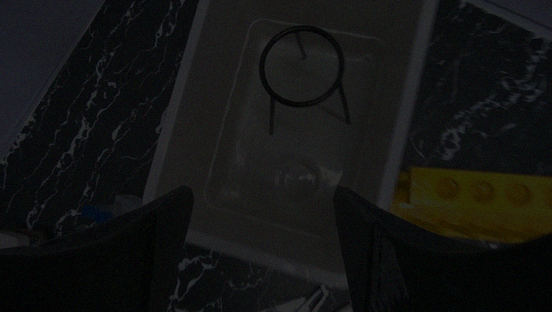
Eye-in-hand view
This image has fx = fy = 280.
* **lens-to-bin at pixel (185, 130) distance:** 28 centimeters
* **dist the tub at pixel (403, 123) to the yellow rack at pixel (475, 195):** 11 centimeters
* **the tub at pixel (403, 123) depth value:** 23 centimeters
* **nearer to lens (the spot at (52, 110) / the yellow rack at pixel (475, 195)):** the yellow rack at pixel (475, 195)
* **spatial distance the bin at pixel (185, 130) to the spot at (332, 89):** 15 centimeters
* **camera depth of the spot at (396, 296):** 7 centimeters
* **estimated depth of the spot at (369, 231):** 9 centimeters
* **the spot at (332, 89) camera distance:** 26 centimeters
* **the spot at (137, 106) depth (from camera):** 43 centimeters
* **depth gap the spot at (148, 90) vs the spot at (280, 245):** 15 centimeters
